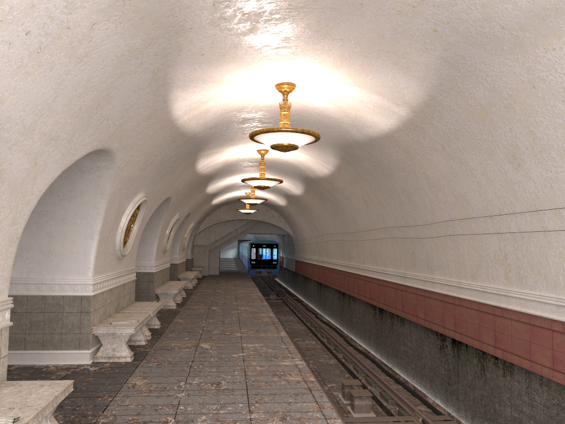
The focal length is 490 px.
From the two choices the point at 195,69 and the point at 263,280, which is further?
the point at 263,280

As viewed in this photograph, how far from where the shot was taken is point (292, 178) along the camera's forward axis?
15095 millimetres

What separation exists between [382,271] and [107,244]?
21.1 ft

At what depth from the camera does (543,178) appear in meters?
5.17

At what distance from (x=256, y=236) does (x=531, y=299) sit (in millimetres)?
52381

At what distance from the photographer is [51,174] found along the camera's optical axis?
4.70m

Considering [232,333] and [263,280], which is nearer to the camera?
[232,333]

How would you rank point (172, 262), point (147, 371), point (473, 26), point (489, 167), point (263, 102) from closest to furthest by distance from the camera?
point (473, 26), point (489, 167), point (147, 371), point (263, 102), point (172, 262)

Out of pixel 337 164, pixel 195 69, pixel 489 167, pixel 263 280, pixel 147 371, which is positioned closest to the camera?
pixel 195 69

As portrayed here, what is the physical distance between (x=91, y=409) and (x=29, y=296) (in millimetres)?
2644

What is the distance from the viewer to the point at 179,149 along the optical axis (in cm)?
864

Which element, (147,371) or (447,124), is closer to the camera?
(447,124)

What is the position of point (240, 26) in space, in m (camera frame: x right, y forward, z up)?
(-0.41, 4.87, 1.84)

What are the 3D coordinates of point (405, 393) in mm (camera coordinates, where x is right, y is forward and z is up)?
(2323, 9260, -3441)

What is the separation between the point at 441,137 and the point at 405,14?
236 centimetres

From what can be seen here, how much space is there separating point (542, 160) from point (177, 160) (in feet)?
20.8

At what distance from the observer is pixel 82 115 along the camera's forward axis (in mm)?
4574

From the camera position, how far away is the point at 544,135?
4.82 metres

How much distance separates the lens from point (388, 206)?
33.2 feet

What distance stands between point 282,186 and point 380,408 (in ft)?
32.5

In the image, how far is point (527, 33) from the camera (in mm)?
4025

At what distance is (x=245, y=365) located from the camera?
710 cm

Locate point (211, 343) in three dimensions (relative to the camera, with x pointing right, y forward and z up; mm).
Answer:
(-1246, 8600, -2313)
